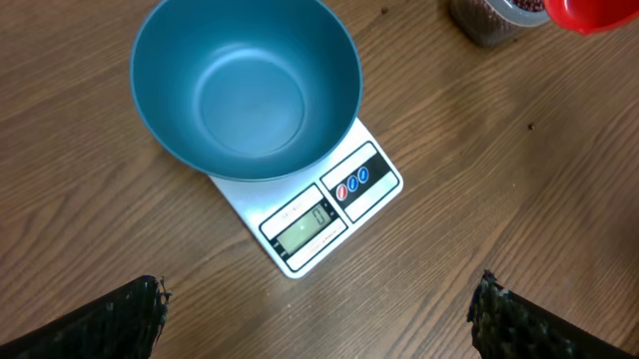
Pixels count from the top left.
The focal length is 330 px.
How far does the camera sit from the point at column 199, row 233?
Approximately 11.9 inches.
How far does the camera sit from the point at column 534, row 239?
Approximately 14.4 inches.
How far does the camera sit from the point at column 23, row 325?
Approximately 10.4 inches.
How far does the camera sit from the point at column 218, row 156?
Approximately 10.9 inches.
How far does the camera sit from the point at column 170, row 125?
Approximately 10.0 inches.
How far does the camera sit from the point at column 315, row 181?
Approximately 12.2 inches.
